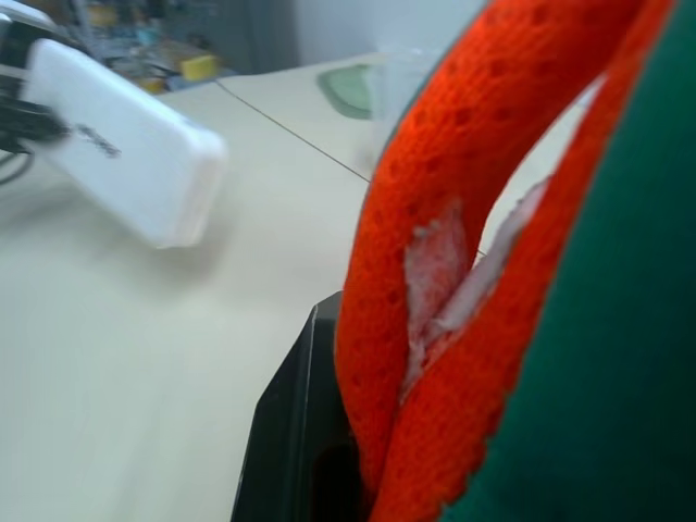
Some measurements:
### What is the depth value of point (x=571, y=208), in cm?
5.8 centimeters

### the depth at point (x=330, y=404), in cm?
6.2 centimeters

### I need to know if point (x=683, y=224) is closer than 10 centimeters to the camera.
Yes

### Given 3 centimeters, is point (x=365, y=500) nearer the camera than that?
No

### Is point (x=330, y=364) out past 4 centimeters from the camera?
Yes

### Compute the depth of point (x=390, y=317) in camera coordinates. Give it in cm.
6.0 centimeters

